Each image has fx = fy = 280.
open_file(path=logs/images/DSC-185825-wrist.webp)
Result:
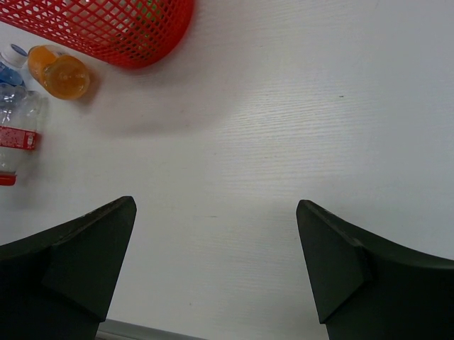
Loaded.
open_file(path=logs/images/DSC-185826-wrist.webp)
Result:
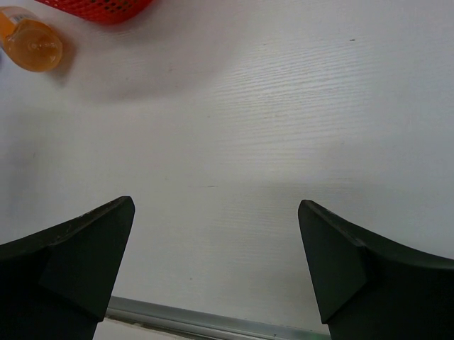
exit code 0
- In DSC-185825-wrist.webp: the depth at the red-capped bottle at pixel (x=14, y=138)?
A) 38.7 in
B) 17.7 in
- B)
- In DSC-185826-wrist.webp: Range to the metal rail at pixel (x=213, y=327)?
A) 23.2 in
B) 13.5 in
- B)
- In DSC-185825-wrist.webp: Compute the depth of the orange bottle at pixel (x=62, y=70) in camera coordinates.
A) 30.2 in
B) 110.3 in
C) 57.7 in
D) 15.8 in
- D)
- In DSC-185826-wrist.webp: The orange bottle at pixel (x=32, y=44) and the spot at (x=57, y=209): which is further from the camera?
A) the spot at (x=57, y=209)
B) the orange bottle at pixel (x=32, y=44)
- A)
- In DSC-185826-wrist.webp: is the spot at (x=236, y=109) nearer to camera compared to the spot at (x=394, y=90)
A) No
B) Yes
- A)
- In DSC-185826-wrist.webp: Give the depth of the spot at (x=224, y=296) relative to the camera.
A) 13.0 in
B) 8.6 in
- A)
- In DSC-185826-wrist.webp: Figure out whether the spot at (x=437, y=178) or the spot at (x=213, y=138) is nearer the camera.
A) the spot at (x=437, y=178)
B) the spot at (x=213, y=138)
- A)
